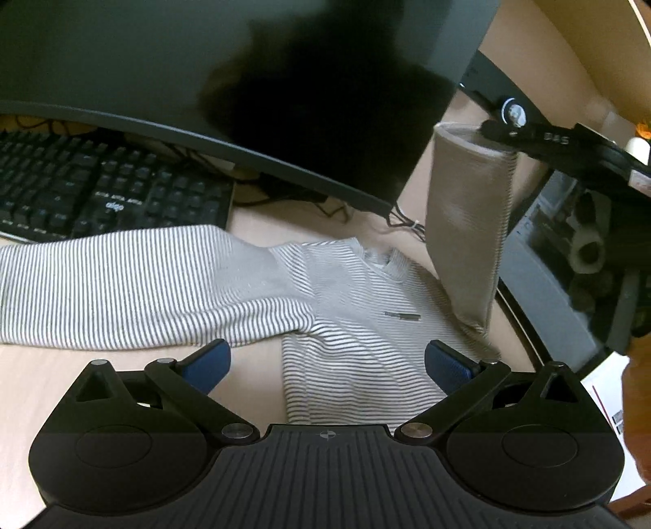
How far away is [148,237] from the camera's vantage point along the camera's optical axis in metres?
0.219

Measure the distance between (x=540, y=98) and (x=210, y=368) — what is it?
725mm

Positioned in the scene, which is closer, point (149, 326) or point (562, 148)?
point (562, 148)

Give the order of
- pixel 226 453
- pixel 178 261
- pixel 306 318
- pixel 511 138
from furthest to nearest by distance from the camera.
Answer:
pixel 306 318
pixel 178 261
pixel 511 138
pixel 226 453

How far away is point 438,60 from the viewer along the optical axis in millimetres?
257

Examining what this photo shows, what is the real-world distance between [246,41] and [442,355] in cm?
28.3

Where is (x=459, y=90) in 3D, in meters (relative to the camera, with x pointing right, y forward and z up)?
(0.238, 0.456, 0.327)

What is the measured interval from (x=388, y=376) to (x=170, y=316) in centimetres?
19.6

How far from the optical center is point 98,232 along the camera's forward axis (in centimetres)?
20.4

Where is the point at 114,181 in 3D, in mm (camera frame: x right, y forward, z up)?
(-208, 232, 83)

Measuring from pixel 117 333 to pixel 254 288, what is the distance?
5.06 inches

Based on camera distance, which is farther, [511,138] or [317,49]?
[317,49]

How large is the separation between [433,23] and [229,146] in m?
0.252

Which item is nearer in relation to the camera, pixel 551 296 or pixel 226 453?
pixel 226 453

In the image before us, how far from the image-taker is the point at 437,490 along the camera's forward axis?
0.135 ft

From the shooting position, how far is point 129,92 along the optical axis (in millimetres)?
202

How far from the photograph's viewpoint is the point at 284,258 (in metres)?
0.331

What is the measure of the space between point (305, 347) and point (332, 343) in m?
0.028

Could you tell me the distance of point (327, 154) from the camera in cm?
29.7

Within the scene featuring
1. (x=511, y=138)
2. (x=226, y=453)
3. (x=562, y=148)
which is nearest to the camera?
(x=226, y=453)

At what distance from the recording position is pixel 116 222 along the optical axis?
0.715 feet

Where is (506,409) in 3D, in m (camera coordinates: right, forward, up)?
(0.044, 0.061, -0.035)

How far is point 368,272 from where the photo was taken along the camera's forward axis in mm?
398
